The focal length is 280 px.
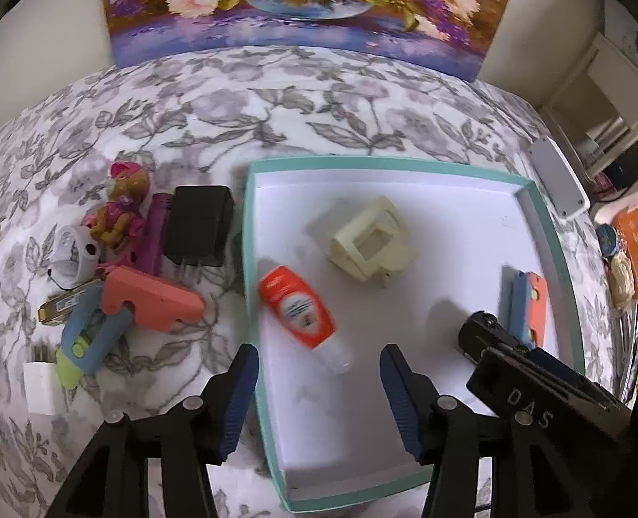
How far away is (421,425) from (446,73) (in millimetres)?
478

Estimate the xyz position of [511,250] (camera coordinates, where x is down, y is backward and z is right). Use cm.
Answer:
(-1.2, -22.1, 18.7)

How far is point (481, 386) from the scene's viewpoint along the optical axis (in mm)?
95

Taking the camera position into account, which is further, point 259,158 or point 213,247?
point 259,158

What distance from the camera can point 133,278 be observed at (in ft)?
0.466

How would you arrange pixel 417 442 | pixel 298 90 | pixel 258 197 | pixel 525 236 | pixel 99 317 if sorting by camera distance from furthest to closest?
pixel 298 90 > pixel 525 236 > pixel 258 197 > pixel 99 317 > pixel 417 442

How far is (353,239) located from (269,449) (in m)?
0.135

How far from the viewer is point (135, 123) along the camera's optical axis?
0.229m

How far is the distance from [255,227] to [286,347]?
0.088 metres

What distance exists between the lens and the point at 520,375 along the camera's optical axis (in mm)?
80

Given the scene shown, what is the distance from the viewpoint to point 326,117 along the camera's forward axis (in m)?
0.251

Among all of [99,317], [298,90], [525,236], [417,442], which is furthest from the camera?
[298,90]

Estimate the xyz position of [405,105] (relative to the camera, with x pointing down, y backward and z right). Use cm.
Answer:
(-18.2, -27.7, 10.1)

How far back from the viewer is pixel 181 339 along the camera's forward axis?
165 millimetres

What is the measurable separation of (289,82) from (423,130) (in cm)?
16.1

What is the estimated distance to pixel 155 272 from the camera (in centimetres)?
17.4

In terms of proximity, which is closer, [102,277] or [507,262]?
[102,277]

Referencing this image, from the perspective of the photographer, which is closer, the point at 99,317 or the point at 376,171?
the point at 99,317

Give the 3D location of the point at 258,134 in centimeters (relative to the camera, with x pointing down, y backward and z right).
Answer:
(-11.6, -23.3, -5.6)

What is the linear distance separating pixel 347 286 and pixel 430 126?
217mm

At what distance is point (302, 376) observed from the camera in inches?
6.46

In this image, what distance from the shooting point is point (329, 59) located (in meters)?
0.300

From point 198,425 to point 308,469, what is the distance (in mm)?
120
